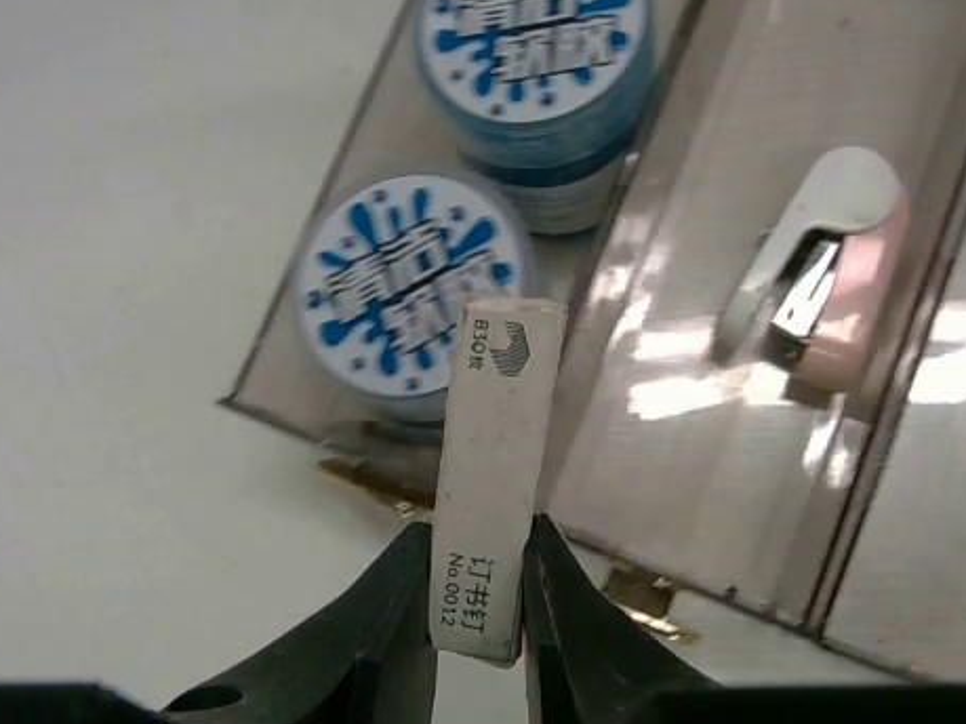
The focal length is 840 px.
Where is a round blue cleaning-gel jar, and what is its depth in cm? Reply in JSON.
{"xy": [537, 47], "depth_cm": 21.1}
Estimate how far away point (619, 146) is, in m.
0.224
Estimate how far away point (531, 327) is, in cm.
12.2
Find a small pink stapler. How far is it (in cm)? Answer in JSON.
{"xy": [832, 251], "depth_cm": 23.5}
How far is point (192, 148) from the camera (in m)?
0.311
